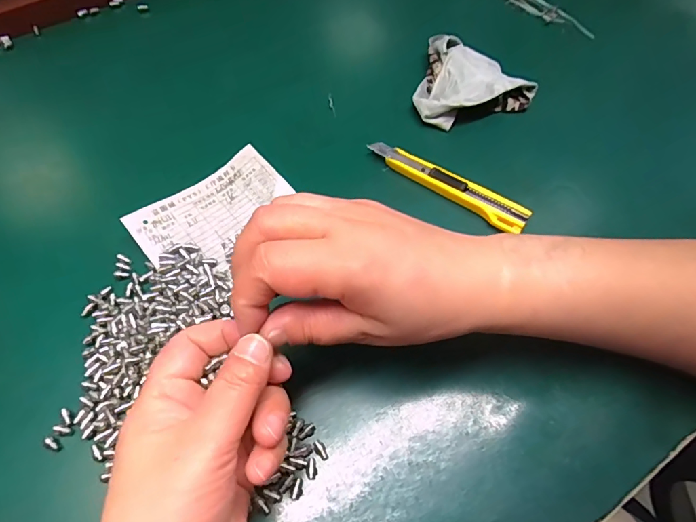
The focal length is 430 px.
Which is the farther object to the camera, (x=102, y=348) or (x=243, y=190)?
(x=243, y=190)

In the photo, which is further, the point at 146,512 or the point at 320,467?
the point at 320,467

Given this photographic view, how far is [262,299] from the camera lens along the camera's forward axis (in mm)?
192

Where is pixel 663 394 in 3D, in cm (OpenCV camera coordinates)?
(18.0, 7.6, 24.8)

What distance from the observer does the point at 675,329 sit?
0.219 m

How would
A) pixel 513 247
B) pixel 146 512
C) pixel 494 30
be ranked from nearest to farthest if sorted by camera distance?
1. pixel 146 512
2. pixel 513 247
3. pixel 494 30

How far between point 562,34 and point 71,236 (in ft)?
1.587

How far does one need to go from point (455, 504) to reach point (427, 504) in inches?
0.57

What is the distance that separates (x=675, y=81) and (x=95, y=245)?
663 millimetres

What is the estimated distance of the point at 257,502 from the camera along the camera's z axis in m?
0.221

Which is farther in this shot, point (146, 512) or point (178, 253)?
point (178, 253)

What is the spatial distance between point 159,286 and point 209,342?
0.301 ft

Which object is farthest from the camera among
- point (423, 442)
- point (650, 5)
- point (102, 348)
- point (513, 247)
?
point (650, 5)

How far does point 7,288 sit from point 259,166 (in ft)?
0.642

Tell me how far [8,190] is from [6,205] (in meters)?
0.021

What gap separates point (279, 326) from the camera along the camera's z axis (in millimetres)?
200

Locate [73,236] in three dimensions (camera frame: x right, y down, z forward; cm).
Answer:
(-21.1, -1.9, 33.4)

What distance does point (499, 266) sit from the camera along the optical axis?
204 millimetres

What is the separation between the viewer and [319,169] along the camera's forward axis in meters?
0.357

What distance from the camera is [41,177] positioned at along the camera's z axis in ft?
1.231

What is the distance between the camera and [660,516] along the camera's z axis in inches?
17.95

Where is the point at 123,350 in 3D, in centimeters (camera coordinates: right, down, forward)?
(-13.4, 5.3, 25.9)

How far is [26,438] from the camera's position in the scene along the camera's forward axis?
0.807 ft
